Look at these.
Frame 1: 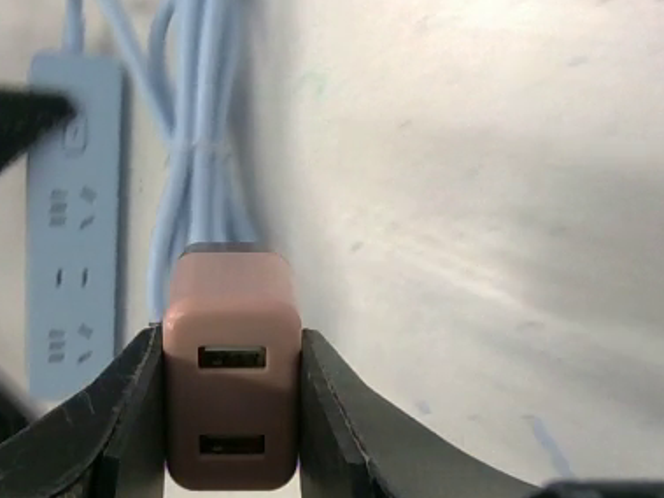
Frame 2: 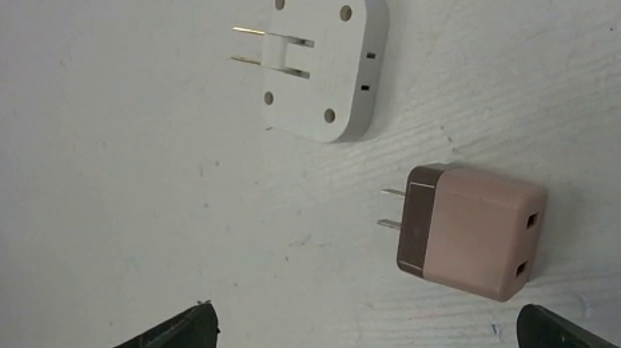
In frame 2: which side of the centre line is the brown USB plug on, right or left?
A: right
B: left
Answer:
A
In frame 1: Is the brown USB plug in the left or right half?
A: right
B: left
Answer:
B
